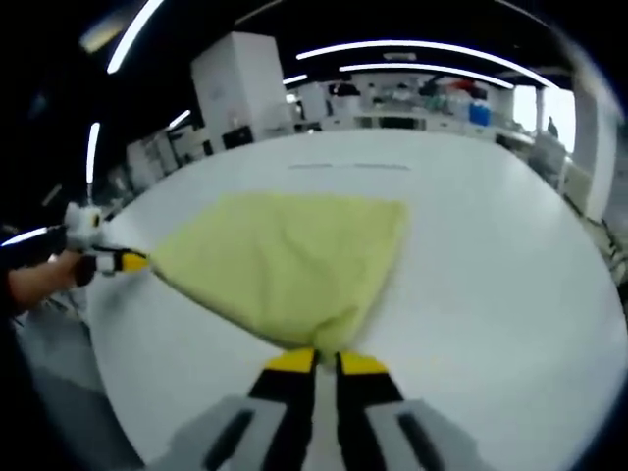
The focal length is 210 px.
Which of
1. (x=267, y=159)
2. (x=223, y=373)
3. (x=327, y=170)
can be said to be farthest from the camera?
(x=267, y=159)

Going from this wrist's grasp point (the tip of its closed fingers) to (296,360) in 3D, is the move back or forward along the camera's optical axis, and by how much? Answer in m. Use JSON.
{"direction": "back", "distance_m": 0.033}

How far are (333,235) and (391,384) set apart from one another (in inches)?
6.37

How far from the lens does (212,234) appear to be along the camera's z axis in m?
0.274

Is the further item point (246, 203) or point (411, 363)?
point (246, 203)

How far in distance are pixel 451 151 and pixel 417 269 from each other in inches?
20.40

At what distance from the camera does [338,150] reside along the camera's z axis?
549 mm

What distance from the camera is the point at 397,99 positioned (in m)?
4.195

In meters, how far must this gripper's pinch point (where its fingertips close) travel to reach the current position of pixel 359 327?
0.020

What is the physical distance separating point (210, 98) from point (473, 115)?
137.65 inches

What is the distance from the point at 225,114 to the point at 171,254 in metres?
2.985

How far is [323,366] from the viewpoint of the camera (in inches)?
4.45

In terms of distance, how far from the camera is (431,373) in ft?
0.339

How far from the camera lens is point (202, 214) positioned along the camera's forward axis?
346mm

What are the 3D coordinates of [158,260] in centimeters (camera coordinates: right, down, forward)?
(-26.6, 0.9, 25.6)

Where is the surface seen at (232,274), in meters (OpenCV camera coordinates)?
(-0.096, 0.021, 0.205)

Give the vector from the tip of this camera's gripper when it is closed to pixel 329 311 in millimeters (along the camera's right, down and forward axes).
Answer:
(-7, -15, 16)

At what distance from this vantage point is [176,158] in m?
4.274

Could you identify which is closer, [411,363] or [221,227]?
[411,363]

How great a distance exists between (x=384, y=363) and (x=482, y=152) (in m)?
0.722

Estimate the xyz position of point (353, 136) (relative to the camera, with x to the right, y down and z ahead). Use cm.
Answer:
(12.2, -46.3, 70.6)

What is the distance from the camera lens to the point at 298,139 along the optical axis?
2.793 feet

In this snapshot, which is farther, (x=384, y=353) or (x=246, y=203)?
(x=246, y=203)

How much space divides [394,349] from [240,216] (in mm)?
281

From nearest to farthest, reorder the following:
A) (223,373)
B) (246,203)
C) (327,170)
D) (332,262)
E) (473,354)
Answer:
(473,354)
(223,373)
(332,262)
(246,203)
(327,170)

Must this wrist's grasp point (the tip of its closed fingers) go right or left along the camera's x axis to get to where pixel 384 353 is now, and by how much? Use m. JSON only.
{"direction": "right", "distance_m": 0.030}

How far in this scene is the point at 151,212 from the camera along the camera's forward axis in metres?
0.529
